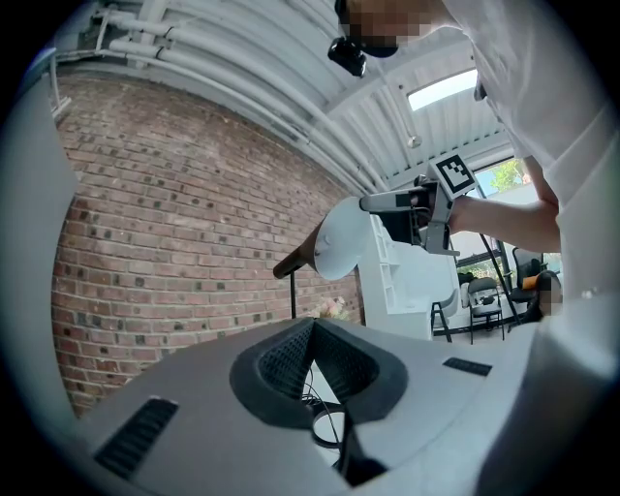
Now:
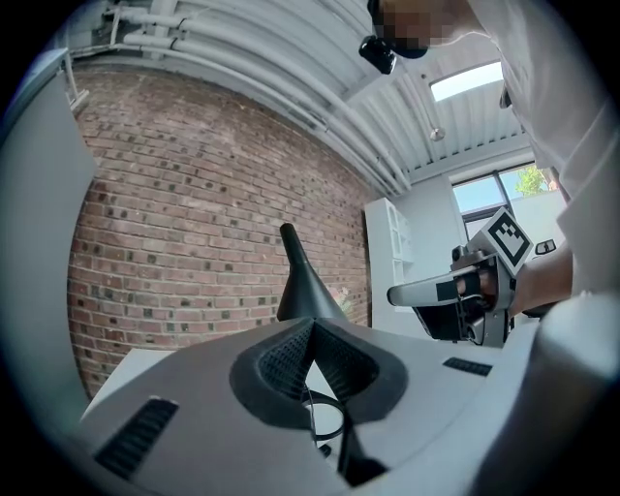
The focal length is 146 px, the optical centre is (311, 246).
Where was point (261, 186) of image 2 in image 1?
[247, 200]
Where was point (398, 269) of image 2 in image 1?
[386, 273]
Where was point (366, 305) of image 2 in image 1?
[359, 310]
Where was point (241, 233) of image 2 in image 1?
[231, 250]
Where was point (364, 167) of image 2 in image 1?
[346, 176]
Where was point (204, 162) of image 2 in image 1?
[190, 177]
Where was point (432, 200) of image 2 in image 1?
hidden
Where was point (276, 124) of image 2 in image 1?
[260, 137]
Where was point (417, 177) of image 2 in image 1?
[395, 183]
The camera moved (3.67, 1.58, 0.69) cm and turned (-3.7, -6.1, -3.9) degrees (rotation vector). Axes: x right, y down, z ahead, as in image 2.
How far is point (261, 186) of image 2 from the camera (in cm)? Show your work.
In image 1: (247, 200)
Lens distortion: small
Corrected for the turn = (247, 200) rotated by (3.7, 6.1, 3.9) degrees = (267, 188)
Shift in x = 267 - 261 = 6 px, too small to triangulate
Depth by eye: about 86.4 cm
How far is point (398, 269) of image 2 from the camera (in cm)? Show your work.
In image 1: (386, 273)
Lens distortion: too large to triangulate
Depth by eye: about 139.5 cm
